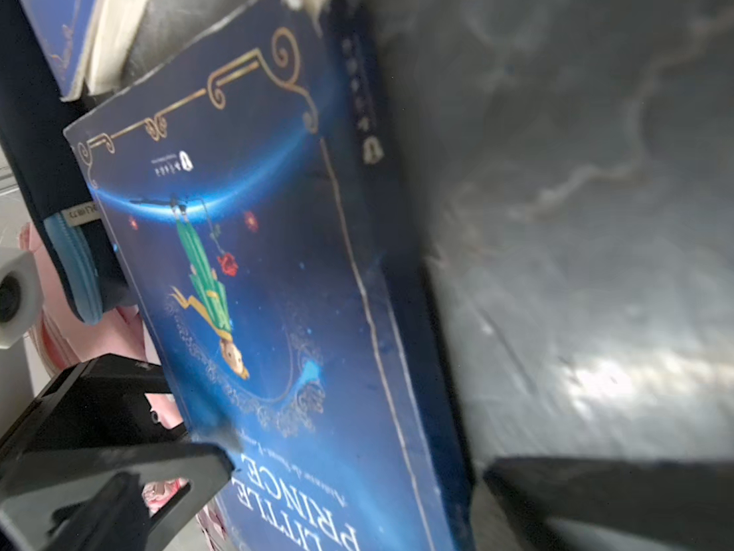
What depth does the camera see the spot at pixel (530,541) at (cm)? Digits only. 7.9
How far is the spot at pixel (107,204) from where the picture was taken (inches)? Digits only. 6.2
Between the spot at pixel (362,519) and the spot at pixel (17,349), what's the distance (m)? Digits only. 0.159
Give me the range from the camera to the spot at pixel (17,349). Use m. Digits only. 0.178
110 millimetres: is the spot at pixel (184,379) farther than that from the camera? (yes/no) yes
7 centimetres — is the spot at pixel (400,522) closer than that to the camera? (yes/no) no
